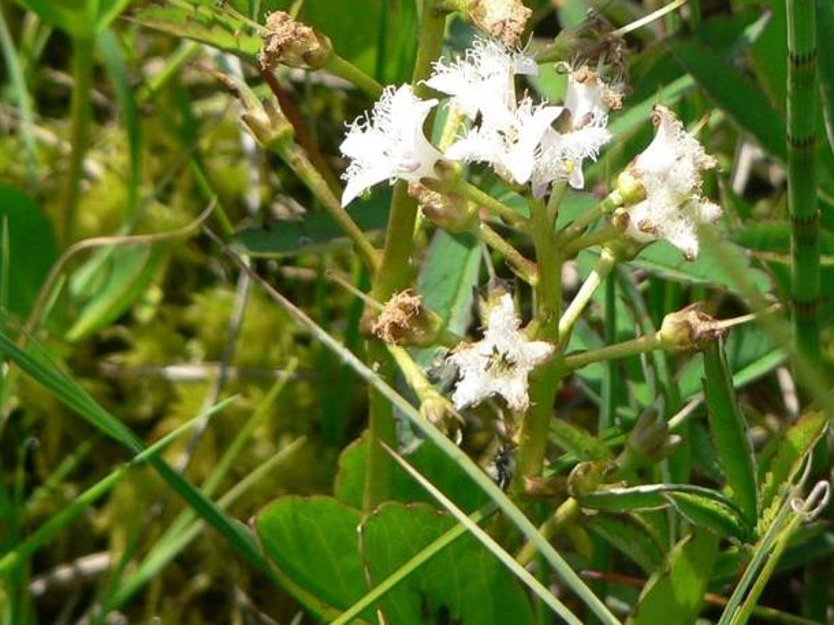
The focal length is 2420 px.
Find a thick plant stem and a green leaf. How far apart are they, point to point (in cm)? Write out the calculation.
Thick plant stem: pixel (548, 334), depth ≈ 33.1 cm
Green leaf: pixel (89, 410), depth ≈ 35.3 cm
Difference in the image plane ≈ 6.8 cm
Depth difference = 35.3 - 33.1 = 2.2 cm
Total distance = √(difference in the image plane² + depth difference²) = √(6.8² + 2.2²) = 7.1 cm
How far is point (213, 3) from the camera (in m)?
0.364
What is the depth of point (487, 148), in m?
0.316
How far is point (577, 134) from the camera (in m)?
0.318
